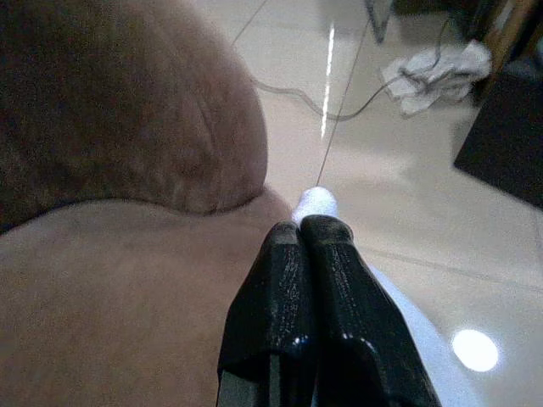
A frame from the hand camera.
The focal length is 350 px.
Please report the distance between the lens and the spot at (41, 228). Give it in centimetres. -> 50.2cm.
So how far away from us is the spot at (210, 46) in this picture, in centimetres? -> 36.8cm.
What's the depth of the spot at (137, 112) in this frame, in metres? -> 0.379m.
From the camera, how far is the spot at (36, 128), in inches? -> 16.7in.
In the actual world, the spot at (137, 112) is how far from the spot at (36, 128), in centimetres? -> 14.8cm.
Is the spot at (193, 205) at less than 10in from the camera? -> No.
